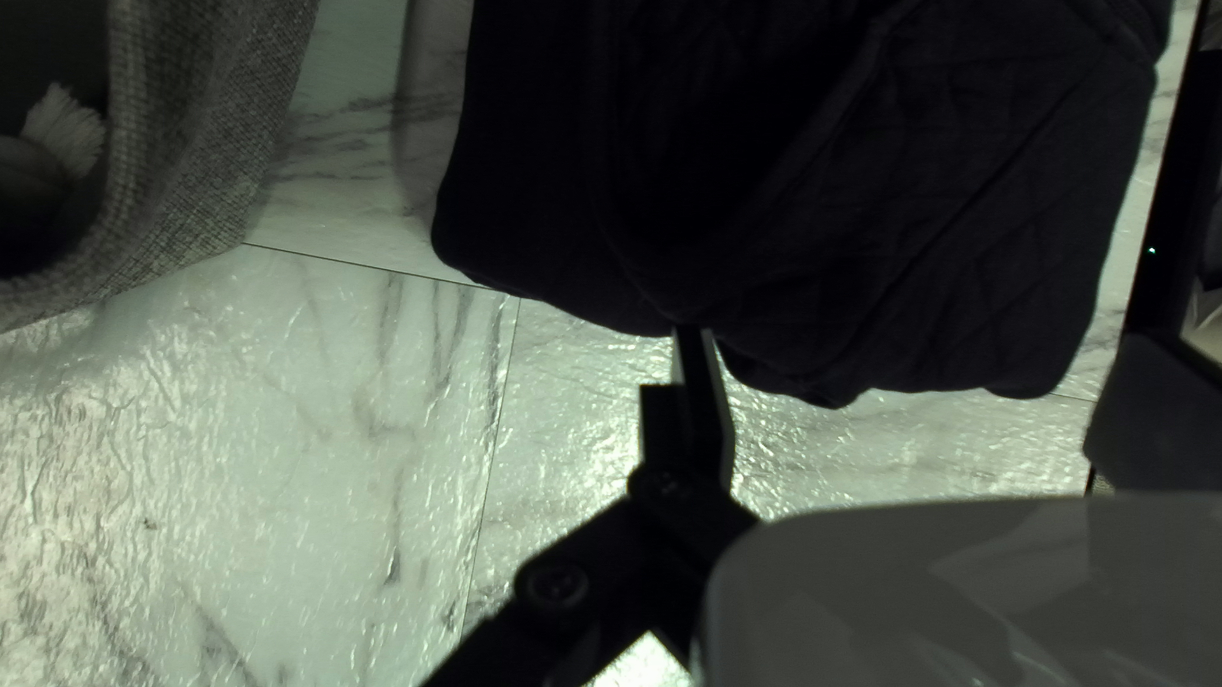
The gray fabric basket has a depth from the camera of 5.6 inches.
